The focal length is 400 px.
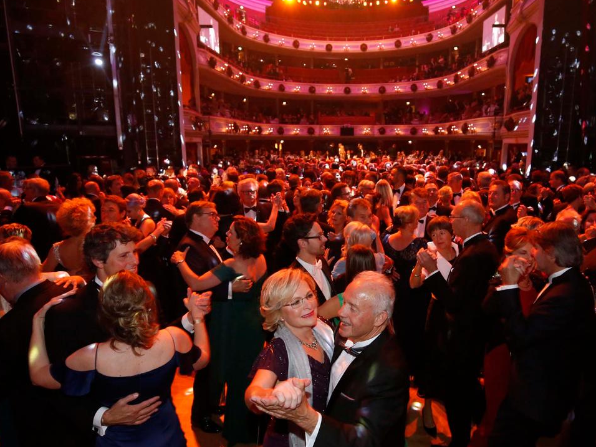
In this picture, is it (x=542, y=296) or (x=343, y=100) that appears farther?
(x=343, y=100)

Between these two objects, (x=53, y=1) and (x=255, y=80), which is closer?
(x=53, y=1)

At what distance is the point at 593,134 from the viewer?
9550 mm

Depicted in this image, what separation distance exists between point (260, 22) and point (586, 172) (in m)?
29.1

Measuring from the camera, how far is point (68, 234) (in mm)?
3290

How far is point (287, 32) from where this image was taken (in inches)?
1230

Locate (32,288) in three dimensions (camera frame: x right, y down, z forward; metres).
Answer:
(-1.40, 0.35, 2.28)

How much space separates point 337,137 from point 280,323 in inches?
1161

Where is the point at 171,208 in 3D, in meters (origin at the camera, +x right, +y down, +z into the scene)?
(-1.50, -0.18, 4.96)

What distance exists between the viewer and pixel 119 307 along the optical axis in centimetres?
182

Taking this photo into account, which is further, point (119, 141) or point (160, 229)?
point (119, 141)

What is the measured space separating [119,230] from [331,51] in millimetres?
29370

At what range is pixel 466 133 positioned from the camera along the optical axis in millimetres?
21073

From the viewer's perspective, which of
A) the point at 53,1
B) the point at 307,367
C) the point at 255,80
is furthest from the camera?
the point at 255,80

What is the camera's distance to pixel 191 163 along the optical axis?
1630cm

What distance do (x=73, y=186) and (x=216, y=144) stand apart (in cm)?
2161

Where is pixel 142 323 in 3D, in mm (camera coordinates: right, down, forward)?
(-677, 437, 1844)

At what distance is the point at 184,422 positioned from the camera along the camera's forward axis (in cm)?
361

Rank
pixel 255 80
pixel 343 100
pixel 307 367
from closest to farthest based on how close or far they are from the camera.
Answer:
pixel 307 367 → pixel 255 80 → pixel 343 100

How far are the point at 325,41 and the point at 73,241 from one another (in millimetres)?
29195

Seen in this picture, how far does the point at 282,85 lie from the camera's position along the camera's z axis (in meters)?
27.7

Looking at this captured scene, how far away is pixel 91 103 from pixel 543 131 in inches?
483

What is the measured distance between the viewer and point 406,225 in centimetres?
346
